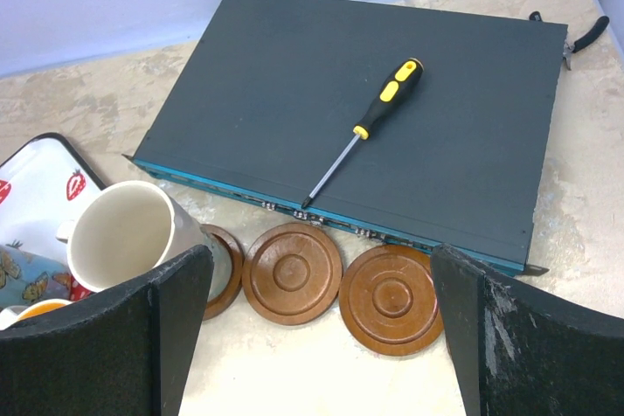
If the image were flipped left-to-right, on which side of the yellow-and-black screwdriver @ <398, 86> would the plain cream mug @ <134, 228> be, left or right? Right
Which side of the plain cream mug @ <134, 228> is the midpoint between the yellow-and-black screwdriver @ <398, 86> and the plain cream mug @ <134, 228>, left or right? Right
